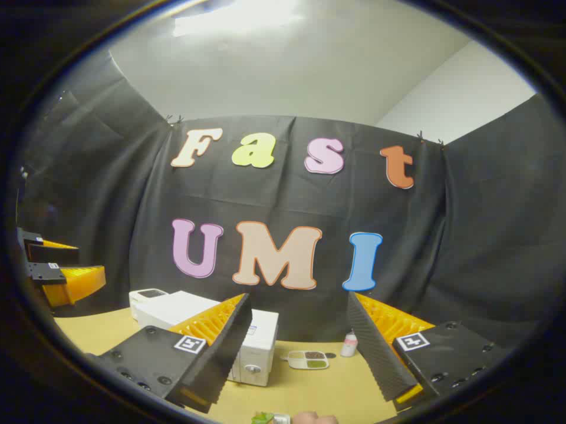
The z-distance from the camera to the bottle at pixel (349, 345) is 54.3 centimeters.
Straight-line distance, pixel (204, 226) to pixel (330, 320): 75.4 centimeters.
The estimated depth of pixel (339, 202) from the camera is 80.0 centimeters.
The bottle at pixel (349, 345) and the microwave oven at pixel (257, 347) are 45.0 centimeters apart.
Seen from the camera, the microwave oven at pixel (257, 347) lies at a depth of 34.3 centimeters.
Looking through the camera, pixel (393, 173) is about 79.5 centimeters away.
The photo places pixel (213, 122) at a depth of 101.6 centimeters.
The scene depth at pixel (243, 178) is 87.6 centimeters.
